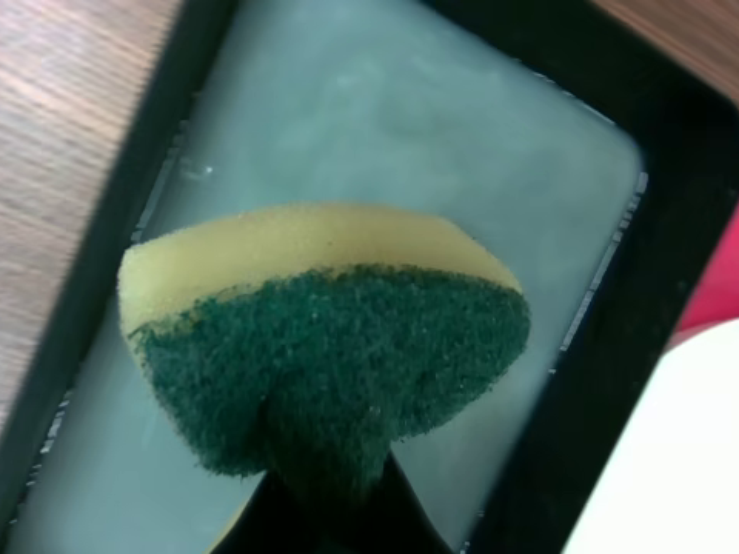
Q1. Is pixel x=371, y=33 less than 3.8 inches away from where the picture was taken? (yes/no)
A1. no

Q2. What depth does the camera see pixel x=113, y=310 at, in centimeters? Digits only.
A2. 16.4

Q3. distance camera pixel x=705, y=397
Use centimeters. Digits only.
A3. 24.2

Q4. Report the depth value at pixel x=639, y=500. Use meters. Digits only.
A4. 0.242

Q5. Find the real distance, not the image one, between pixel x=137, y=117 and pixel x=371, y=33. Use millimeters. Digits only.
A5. 91

